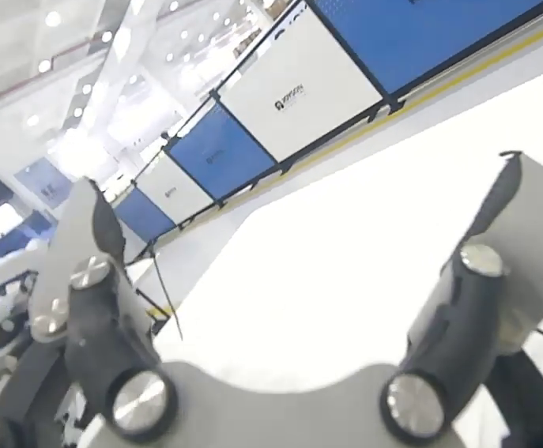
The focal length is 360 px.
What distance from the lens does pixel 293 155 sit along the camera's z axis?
335.2cm

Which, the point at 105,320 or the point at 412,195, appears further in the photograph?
the point at 412,195

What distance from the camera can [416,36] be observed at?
6.665 feet

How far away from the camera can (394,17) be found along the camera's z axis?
201.1 cm

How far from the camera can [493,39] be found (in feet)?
5.953

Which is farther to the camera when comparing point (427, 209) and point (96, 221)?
point (427, 209)

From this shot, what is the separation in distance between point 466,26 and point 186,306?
7.202 ft

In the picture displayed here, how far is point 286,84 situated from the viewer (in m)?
2.828

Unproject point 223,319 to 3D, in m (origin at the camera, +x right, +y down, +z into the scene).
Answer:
(-0.071, 0.139, 0.597)

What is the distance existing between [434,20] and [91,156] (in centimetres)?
484.2

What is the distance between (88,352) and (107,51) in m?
5.794

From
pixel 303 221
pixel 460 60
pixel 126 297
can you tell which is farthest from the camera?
pixel 460 60

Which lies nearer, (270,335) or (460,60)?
(270,335)

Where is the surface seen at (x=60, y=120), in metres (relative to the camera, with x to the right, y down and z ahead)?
(-2.829, -1.446, 4.872)

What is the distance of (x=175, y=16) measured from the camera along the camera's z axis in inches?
184.19

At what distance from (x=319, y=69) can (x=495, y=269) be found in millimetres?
2835

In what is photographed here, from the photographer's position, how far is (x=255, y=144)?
11.211 feet

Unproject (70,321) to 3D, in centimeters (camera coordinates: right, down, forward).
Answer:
(-4.2, 1.9, 8.6)

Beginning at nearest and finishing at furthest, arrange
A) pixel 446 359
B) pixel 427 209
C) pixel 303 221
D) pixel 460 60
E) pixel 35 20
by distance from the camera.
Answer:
pixel 446 359 → pixel 427 209 → pixel 303 221 → pixel 460 60 → pixel 35 20

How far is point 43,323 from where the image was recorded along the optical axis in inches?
3.73

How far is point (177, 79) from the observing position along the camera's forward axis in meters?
5.066

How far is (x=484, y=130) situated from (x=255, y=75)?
278.7cm
